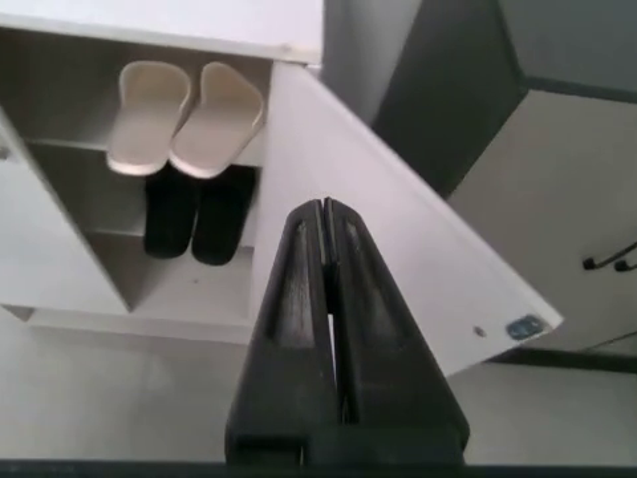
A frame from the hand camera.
between the point at 244,197 and the point at 167,294 which is further from camera
That's the point at 167,294.
Tell me if the point at 132,290 is nearer to the camera than 2 m.
yes
Looking at this photo, what's the depth of the point at 234,118?
It's roughly 0.570 m from the lens.
In this picture, how far from the camera is the point at 242,271?
Maybe 0.989 m.
Distance of the point at 5,299 from the lens?
Close to 0.885 m.
Checking: how far is the point at 21,308 from my camera right now?
It's roughly 0.986 m from the lens.
